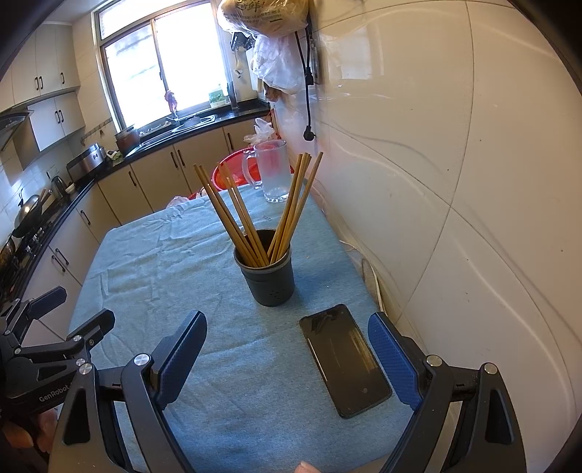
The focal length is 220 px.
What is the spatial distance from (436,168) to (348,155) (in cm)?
29.8

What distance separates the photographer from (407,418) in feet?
0.650

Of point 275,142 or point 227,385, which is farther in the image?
point 275,142

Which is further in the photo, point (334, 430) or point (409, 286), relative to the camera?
point (409, 286)

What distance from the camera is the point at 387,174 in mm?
386

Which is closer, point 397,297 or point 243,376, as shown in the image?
point 243,376

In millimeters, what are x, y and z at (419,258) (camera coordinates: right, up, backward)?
(247, -12, -363)

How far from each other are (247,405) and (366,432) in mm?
163

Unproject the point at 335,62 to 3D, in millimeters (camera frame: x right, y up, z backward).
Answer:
(115, 445, -375)

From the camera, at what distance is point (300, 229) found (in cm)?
48.4

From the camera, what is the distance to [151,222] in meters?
0.601

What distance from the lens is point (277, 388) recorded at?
0.262 m

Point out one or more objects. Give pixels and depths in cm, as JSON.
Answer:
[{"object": "black phone", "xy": [343, 358], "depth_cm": 27.4}]

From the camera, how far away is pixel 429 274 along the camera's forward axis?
1.116ft

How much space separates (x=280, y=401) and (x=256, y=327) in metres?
0.124

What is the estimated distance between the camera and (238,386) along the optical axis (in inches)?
10.51

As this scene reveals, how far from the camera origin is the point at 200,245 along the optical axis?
49.2cm

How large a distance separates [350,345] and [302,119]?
0.801 metres
